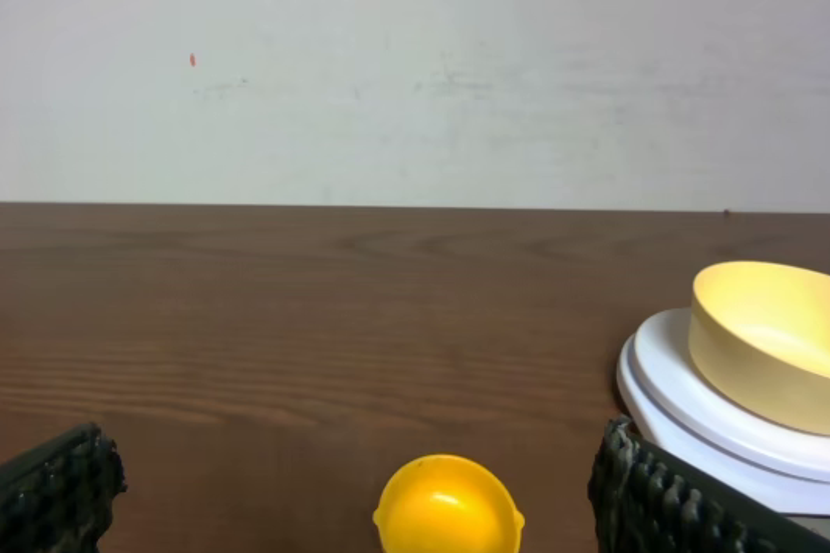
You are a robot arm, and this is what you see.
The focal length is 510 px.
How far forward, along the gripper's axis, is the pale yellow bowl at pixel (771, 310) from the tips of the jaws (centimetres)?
About 21.2 centimetres.
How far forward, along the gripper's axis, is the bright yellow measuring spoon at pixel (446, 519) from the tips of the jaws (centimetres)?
About 10.3 centimetres.
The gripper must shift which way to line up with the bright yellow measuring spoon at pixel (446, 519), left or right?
Right.
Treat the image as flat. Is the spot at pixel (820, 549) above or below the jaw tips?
Below.
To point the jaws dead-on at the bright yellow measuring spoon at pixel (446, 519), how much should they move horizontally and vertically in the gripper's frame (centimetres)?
Right by 4.4 centimetres and down by 14.6 centimetres.
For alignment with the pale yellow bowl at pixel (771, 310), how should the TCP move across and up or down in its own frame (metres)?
Right by 0.267 metres and down by 0.088 metres.
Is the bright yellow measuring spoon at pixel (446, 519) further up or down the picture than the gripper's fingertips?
Down.
